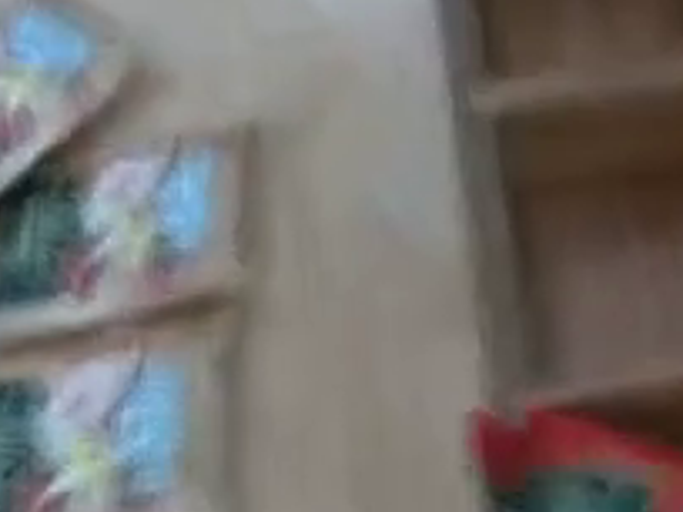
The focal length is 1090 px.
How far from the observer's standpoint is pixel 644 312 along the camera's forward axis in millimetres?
263

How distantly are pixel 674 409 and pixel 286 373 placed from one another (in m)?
0.103

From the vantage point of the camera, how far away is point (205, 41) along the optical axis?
0.342m

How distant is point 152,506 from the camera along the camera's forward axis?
0.269 metres

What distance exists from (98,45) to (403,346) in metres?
0.131

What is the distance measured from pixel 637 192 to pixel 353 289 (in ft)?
0.255

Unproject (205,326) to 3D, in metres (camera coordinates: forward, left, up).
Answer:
(0.293, 0.032, -0.018)

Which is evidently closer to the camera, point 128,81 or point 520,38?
point 520,38

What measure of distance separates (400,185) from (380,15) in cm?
6.0

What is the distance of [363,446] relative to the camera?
0.266 m

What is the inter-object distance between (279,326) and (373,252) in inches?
1.19

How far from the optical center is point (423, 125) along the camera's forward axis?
30.9 cm

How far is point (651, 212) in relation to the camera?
0.274m

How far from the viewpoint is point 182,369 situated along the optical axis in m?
0.286

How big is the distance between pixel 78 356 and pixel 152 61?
97mm

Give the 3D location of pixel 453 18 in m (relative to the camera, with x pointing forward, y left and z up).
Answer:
(0.260, -0.027, 0.056)

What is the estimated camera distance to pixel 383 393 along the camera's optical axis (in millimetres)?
272

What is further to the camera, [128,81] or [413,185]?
[128,81]

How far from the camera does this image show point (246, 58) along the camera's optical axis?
33.5cm

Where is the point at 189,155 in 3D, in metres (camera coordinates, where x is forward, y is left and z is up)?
(0.317, 0.038, 0.027)
